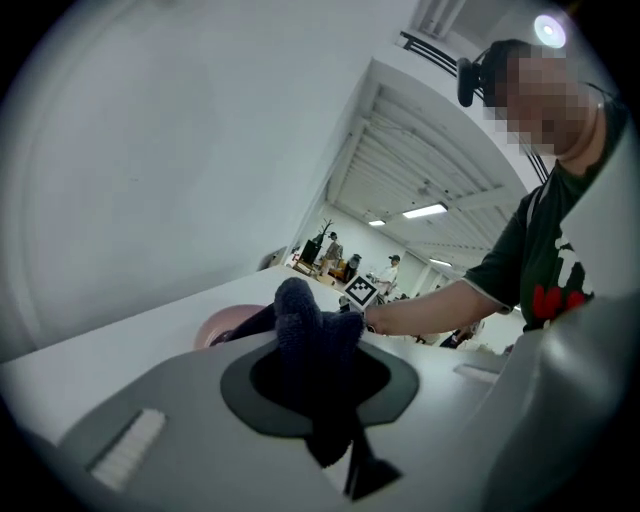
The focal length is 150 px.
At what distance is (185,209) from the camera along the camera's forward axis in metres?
0.270

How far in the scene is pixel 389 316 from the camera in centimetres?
29.7

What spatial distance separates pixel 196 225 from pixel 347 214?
4.619 m

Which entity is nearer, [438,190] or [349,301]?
[349,301]

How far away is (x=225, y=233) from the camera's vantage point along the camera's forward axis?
1.555ft

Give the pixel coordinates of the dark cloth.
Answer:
(306,329)

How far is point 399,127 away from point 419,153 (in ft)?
1.525

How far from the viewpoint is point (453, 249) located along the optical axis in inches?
143.97

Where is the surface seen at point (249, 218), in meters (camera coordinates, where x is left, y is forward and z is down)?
(0.269, 0.592, -0.145)

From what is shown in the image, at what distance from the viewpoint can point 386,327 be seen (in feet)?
0.961

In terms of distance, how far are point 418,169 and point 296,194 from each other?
2.087 metres

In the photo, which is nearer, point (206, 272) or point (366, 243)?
point (206, 272)

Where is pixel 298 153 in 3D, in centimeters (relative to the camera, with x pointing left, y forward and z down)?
(8.1, 69.1, -51.2)

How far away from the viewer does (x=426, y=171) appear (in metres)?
1.793

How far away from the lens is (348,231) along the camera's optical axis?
178.22 inches

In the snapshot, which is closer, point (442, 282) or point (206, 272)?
point (206, 272)

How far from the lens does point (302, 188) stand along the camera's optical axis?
44.13 inches

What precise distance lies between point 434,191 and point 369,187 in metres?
1.613
